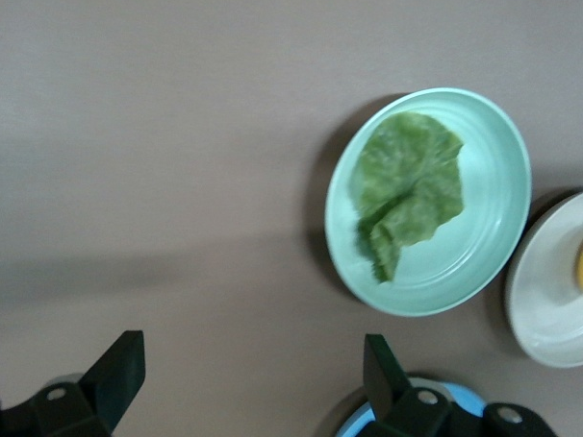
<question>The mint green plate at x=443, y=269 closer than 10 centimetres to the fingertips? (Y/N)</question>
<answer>N.</answer>
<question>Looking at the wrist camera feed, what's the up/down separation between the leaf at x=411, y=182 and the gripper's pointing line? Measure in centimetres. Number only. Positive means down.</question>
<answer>-7.3</answer>
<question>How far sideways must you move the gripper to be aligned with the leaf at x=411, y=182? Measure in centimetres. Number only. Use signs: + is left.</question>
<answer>-12.2</answer>
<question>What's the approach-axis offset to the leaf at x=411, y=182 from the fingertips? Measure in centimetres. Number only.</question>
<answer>15.7</answer>
